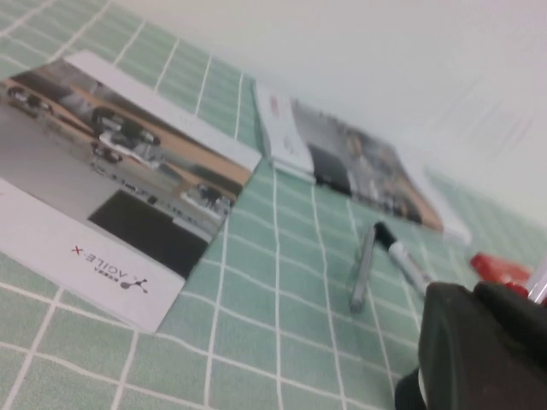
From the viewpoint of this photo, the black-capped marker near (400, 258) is 0.538 meters away.
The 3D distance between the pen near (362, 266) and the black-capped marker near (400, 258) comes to 0.064 meters.
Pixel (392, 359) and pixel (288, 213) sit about 0.167 meters from each other.
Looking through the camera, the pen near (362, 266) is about 0.495 meters away.
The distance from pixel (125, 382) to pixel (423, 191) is 0.534 meters.
